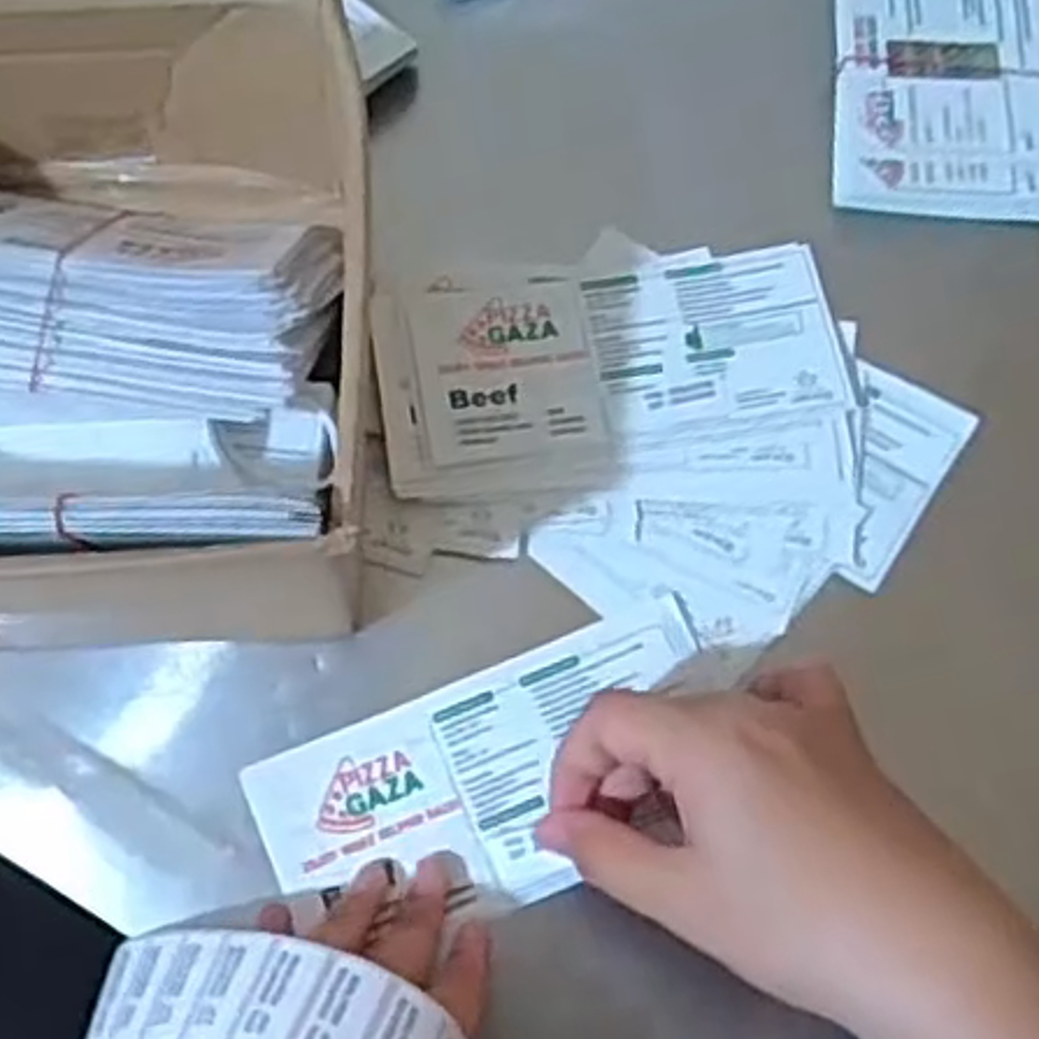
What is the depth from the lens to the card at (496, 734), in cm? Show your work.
Edge pixels: (258, 836), (697, 651)
Real size parallel to the image plane ≈ 15.2 cm
Size in pixels = √((697 − 258)² + (836 − 651)²) = 476 px
Focal length ≈ 1310 px
Depth = focal length × real size ÷ size in pixels = 1310 × 15.2 ÷ 476 = 41.8 cm
